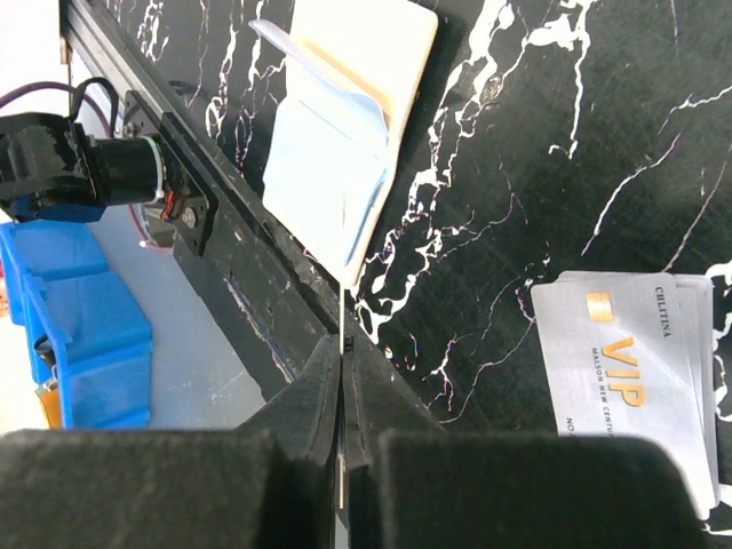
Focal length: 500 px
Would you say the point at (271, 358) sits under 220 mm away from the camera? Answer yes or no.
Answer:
no
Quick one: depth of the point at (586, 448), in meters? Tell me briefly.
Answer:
The point at (586, 448) is at a depth of 0.033 m.
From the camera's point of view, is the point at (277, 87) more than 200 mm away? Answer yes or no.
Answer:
yes
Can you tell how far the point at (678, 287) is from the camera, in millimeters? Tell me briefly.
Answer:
The camera sees the point at (678, 287) at a depth of 172 mm.
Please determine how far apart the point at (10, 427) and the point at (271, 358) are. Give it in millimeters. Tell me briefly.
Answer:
A string stretched from the point at (10, 427) to the point at (271, 358) would measure 2048 mm.
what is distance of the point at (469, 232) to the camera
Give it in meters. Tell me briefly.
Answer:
The camera sees the point at (469, 232) at a depth of 0.242 m.
